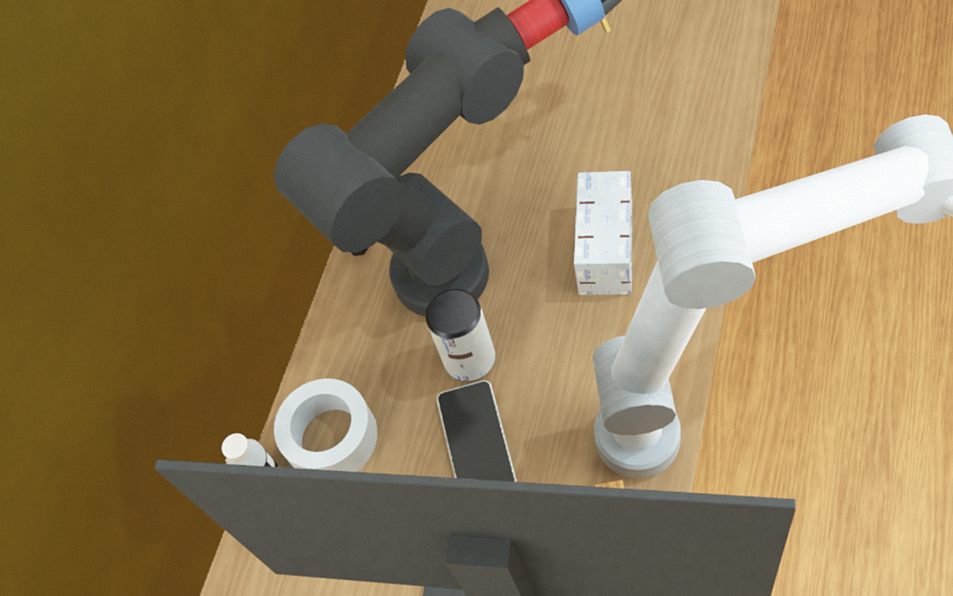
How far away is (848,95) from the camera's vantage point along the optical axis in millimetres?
2587

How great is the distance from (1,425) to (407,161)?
633 mm

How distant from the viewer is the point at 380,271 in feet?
4.71

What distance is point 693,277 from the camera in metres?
0.87

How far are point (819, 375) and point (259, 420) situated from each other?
1.15 metres

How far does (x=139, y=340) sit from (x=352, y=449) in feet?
1.73

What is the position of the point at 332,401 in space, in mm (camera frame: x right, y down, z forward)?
(-178, 128, 1320)

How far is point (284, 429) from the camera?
1.28 meters

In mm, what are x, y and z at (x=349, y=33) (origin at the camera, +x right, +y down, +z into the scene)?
(-259, -539, 2185)

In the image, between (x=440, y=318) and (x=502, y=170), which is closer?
(x=440, y=318)

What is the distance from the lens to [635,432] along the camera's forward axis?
3.723ft

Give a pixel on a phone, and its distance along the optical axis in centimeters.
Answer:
(475, 433), 128.5 centimeters

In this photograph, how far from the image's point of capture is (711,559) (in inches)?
36.02

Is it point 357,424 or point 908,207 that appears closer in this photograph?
point 908,207

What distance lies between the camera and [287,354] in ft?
6.98

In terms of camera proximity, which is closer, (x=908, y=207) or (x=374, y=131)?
(x=908, y=207)

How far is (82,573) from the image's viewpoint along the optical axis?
156.8cm

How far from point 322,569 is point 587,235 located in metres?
0.51
